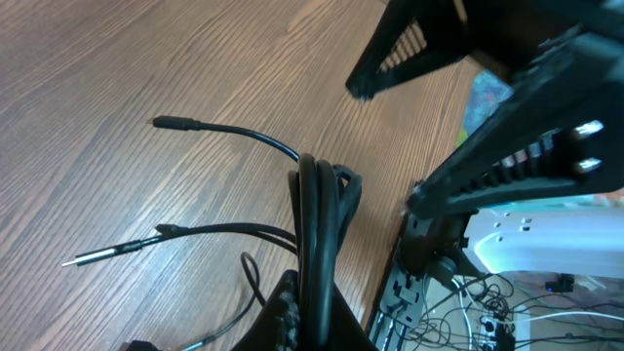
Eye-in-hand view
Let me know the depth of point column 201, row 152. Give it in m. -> 0.491 metres
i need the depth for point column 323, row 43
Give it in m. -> 0.659 metres
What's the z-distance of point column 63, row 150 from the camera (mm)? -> 429 millimetres
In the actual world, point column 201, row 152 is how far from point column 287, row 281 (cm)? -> 44.4 centimetres
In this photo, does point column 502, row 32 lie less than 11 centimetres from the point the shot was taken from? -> no
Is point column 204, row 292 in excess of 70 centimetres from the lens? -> no
